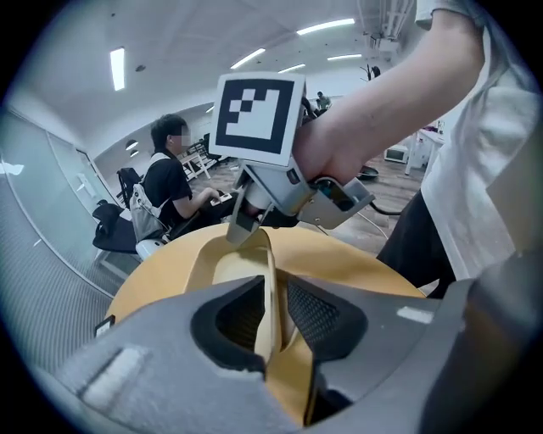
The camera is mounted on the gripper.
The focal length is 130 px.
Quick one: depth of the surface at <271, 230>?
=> Around 12.9 inches.
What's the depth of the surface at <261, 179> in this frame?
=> Around 4.3 inches.
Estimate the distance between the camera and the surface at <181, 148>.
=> Around 24.7 inches.
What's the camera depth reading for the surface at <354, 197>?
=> Around 5.0 inches.
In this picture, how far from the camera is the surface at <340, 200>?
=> Around 5.0 inches.
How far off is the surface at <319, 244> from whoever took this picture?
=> Around 10.3 inches.
